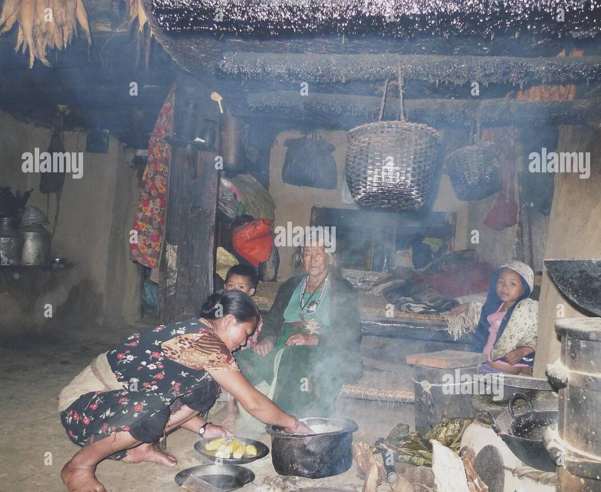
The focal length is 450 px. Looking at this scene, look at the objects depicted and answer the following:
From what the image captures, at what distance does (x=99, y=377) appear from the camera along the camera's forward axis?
3.30 metres

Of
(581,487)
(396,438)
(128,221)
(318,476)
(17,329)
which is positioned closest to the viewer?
(581,487)

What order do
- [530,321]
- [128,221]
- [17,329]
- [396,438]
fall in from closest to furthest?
[396,438]
[530,321]
[17,329]
[128,221]

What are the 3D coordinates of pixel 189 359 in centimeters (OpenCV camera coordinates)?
(-77, 80, 314)

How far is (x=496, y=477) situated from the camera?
9.06 feet

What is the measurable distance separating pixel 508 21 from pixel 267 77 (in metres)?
1.61

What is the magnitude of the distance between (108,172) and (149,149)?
3.95 m

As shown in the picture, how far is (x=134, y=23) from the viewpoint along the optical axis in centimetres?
436

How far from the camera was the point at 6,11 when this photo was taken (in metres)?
3.50

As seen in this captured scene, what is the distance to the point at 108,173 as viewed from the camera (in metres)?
8.82

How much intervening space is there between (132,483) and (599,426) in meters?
2.96

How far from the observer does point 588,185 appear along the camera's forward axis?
337 cm

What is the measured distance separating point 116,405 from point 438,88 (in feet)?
10.8

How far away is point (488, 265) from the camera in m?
6.49

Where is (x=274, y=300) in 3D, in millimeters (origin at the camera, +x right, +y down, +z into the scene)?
(-318, 665, 5465)

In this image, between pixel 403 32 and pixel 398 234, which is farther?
pixel 398 234

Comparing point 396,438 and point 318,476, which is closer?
point 318,476

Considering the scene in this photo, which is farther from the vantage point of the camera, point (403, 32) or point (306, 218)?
point (306, 218)

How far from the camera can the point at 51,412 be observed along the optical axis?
15.0ft

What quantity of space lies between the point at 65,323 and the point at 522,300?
7.62m

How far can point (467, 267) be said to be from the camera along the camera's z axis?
6449 mm

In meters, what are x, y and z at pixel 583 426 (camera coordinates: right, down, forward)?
(1.26, 0.81, 1.98)

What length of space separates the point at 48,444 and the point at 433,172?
3805 millimetres
